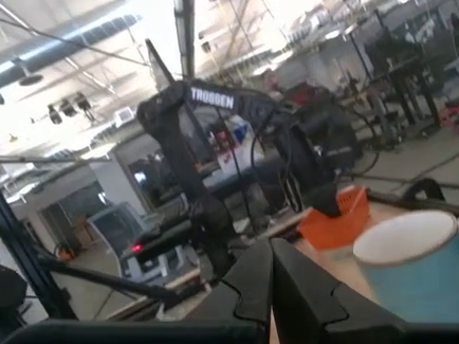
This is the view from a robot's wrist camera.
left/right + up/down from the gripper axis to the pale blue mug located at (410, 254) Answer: 5.1 in to the right, 3.5 in down.
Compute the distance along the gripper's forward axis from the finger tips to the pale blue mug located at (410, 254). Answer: ~5.9 in.
